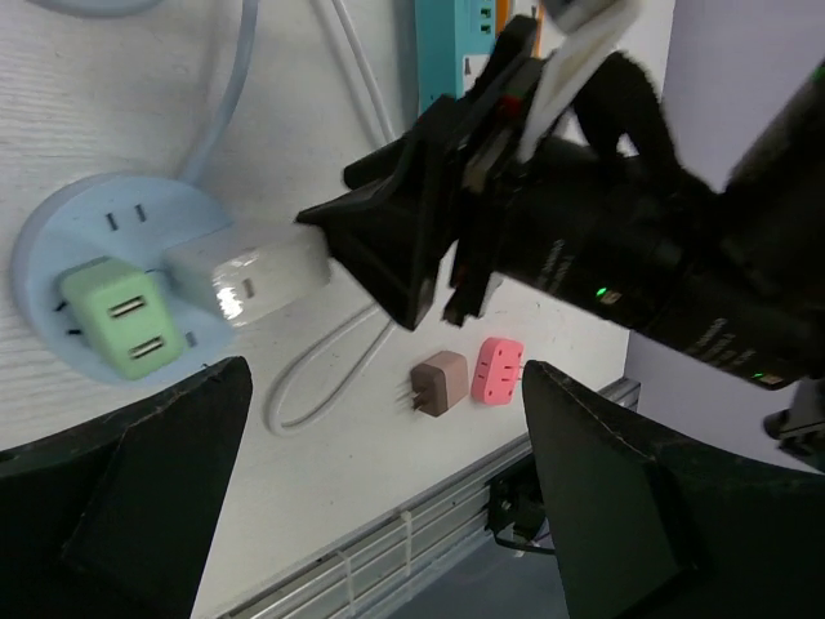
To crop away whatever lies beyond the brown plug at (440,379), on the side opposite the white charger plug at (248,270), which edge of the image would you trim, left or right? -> right
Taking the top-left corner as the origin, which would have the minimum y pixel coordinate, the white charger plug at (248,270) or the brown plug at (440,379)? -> the white charger plug
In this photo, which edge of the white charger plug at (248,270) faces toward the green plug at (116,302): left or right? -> left
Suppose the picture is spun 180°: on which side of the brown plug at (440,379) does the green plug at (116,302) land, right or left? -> right
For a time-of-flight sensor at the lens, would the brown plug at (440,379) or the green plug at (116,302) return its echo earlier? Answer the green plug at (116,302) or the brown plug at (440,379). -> the green plug
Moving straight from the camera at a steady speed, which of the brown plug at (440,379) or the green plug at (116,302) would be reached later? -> the brown plug
